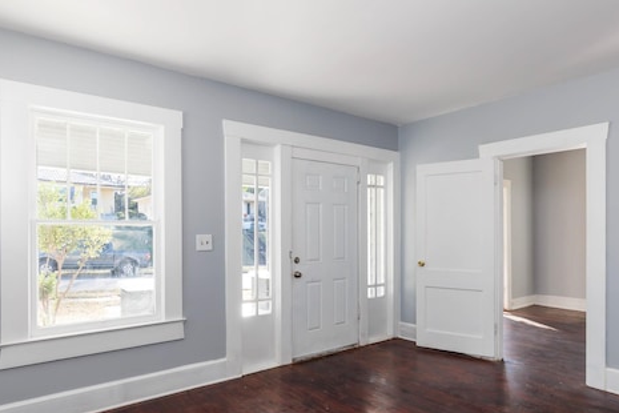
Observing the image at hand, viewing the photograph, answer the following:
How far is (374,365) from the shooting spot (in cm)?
408

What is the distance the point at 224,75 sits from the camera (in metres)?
3.74

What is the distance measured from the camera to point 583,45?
3.03 m

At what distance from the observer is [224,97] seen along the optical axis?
393cm

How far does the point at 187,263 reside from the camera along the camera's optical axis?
11.9 feet

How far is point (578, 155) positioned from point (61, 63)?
714 centimetres

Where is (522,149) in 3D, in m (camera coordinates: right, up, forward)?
(2.08, 0.55, 4.03)

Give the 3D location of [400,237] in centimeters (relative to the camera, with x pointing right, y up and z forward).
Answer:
(114, -40, 521)

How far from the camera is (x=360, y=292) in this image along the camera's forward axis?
4828 mm

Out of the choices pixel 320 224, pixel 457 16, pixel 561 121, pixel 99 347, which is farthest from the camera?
pixel 320 224

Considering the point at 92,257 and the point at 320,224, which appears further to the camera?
the point at 320,224

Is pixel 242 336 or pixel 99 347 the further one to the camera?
pixel 242 336

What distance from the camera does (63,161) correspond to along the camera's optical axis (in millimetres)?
3213

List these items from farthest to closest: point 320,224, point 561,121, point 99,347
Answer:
point 320,224
point 561,121
point 99,347

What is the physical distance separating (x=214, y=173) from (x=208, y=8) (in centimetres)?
150

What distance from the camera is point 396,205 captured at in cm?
519

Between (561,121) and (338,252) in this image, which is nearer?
(561,121)

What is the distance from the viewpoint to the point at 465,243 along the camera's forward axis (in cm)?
443

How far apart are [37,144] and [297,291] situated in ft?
8.28

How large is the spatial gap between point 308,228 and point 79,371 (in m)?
2.35

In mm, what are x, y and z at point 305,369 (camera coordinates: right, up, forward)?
(-34, -1588, 4002)

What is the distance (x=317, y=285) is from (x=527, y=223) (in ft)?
15.2

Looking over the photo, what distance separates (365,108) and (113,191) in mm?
2655
